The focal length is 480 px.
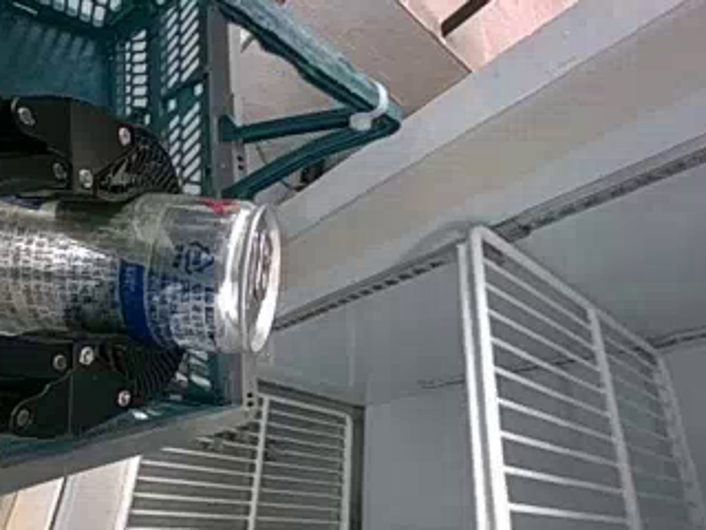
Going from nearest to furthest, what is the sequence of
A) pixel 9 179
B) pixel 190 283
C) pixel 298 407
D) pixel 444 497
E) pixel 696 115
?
1. pixel 9 179
2. pixel 190 283
3. pixel 696 115
4. pixel 444 497
5. pixel 298 407

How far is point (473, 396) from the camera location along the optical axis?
24.7cm

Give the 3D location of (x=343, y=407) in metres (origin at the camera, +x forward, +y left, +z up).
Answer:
(0.744, 0.016, -0.221)

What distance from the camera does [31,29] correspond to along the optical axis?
303 millimetres

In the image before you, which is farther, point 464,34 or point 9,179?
point 464,34

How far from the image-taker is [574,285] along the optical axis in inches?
14.77

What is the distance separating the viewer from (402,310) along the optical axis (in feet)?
1.385

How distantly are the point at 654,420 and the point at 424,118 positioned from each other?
0.388 meters

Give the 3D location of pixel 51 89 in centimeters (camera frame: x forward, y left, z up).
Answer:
(30.4, 19.7, 11.5)

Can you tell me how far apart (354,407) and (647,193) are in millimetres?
578

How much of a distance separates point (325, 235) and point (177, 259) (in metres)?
0.183

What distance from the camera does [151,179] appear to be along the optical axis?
6.43 inches

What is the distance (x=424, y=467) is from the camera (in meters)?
0.659

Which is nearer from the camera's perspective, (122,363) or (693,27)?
(122,363)

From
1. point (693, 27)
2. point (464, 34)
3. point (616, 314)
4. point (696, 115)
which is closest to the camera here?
point (693, 27)

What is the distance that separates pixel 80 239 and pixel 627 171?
26.0 cm

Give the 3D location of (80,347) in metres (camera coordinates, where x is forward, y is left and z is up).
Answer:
(0.128, 0.074, -0.023)

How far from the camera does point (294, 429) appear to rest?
2.208 ft

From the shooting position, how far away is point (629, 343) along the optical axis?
45.3cm

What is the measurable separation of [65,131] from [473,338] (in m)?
0.210

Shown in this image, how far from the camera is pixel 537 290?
35.3 centimetres

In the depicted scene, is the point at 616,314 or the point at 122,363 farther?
the point at 616,314

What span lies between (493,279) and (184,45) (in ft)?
0.802
